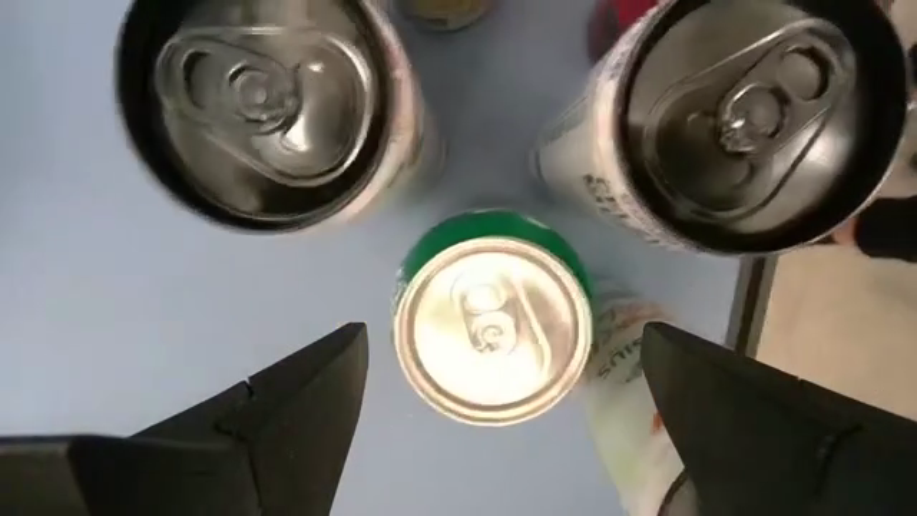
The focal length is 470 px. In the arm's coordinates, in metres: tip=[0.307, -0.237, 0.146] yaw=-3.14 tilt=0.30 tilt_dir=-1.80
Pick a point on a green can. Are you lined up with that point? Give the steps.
Green can: pixel (492, 333)
Going straight down, the gripper lands at: (498, 331)
Error right in the picture ≈ -0.002 m
Error up in the picture ≈ 0.000 m
Picture right, in the arm's axes = (cos(yaw), sin(yaw)) = (cos(-3.14), sin(-3.14)) = (-1.000, -0.002)
Picture up, in the arm's axes = (-sin(yaw), cos(yaw)) = (0.002, -1.000)
Move = error right · picture right + error up · picture up = -0.002 · (-1.000, -0.002) + 0.000 · (0.002, -1.000) = (0.002, 0.000) m
New position = tip + move = (0.307, -0.237) + (0.002, 0.000) = (0.309, -0.237) m
Length of the move = √(0.002² + 0.000²) = 0.002 m
Lined up (within 0.02 m)? 0.002 < 0.02, so yes
